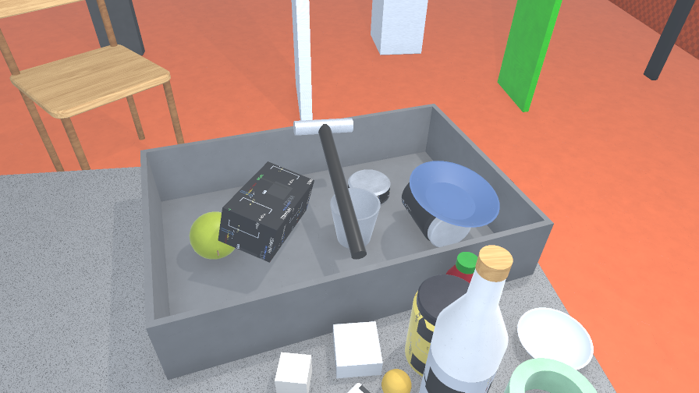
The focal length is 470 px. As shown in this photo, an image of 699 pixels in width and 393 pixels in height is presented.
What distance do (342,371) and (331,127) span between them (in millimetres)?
437

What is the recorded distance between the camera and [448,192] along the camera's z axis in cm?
81.9

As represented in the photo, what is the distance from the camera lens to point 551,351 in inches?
27.15

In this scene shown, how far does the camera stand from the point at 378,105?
257.2 centimetres

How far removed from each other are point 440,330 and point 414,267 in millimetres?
190

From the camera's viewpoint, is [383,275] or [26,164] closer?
[383,275]

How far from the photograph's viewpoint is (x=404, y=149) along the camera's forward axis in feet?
3.47

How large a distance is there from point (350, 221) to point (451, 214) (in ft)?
0.56

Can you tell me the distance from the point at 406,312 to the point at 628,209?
63.69 inches

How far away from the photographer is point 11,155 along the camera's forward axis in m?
2.13

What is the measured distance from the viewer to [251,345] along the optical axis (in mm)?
661

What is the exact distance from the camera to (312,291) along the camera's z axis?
2.074 ft

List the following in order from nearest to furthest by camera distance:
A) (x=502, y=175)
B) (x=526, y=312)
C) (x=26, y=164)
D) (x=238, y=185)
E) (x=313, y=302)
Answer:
(x=313, y=302) < (x=526, y=312) < (x=502, y=175) < (x=238, y=185) < (x=26, y=164)

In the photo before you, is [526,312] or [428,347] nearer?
[428,347]

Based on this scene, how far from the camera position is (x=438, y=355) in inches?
19.65

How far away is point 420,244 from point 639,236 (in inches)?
54.92

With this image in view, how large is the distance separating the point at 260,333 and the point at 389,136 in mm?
533

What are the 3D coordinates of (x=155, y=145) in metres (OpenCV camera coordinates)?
(-0.916, -0.241, 2.221)

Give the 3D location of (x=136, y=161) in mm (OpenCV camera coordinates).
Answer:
(-959, -160, 2121)

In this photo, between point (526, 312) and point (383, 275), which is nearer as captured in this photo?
point (383, 275)

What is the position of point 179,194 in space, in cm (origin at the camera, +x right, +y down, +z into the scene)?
(-33.6, -0.4, 93.0)

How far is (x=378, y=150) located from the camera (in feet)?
3.39

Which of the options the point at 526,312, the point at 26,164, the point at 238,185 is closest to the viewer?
the point at 526,312
